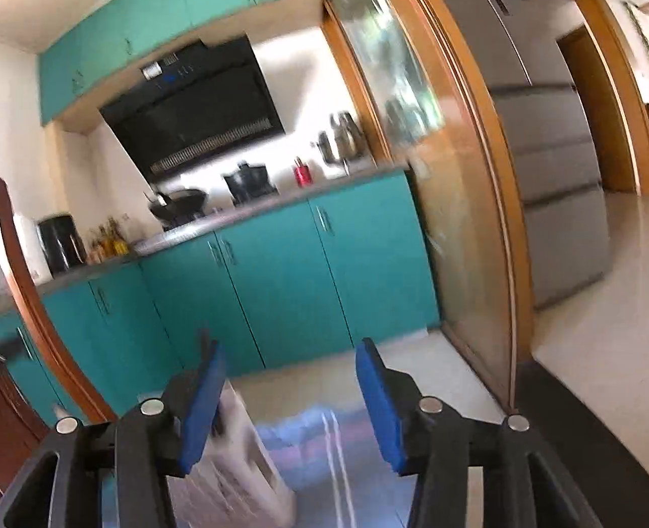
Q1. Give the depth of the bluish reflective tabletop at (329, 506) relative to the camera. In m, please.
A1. Close to 0.26 metres.

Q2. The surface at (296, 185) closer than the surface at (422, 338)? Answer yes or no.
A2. no

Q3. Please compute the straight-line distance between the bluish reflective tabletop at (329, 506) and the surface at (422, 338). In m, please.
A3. About 1.21 metres, straight-line.

